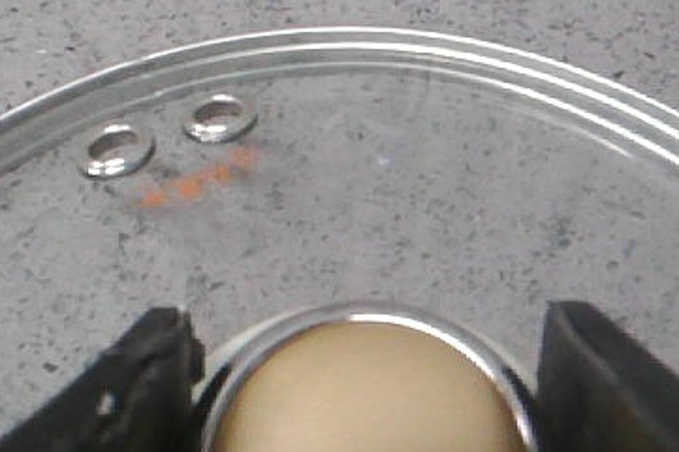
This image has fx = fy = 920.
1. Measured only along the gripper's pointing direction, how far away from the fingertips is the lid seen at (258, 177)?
It's 10.2 cm.
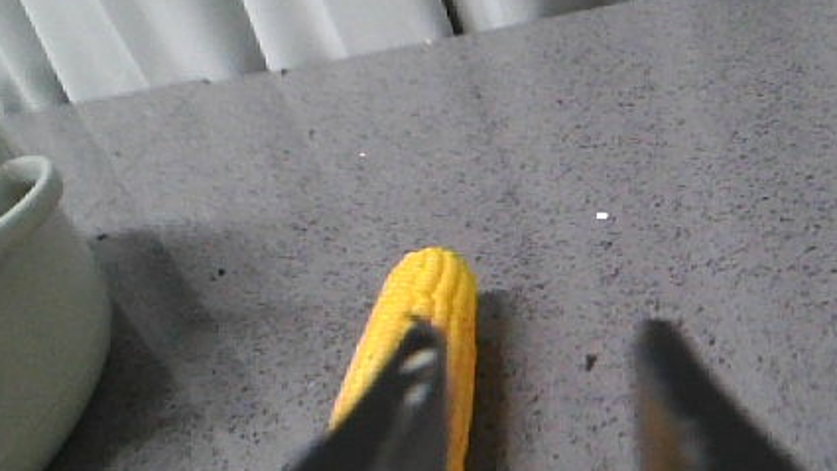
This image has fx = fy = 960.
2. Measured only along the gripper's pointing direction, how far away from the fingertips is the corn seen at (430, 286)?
It's 23.8 cm.
